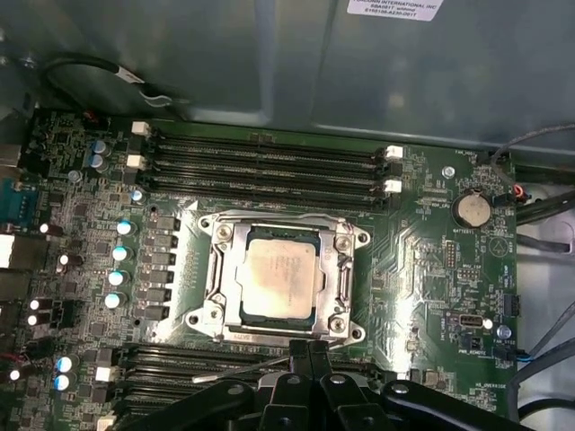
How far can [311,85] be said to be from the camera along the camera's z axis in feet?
0.57

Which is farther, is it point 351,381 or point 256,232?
point 256,232

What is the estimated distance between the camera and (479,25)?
123 mm

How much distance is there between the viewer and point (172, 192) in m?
0.21

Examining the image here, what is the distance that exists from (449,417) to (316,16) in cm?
13.4

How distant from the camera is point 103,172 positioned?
0.21m

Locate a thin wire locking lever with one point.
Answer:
(244, 369)

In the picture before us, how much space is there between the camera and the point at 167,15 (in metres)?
0.14

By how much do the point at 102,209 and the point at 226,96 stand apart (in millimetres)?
99

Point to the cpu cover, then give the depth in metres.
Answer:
(225,269), 0.203 metres

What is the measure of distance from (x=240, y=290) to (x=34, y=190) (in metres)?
0.14

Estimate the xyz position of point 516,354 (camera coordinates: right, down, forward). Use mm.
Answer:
(127, 74, 194)

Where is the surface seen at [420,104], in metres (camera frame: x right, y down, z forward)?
(0.069, -0.059, 0.182)

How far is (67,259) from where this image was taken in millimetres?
194

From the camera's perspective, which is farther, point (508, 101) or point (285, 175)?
point (285, 175)

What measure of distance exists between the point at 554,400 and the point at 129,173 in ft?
0.92

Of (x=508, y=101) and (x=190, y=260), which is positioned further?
(x=190, y=260)

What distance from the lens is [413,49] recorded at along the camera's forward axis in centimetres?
14.0

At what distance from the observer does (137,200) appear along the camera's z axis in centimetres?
20.4
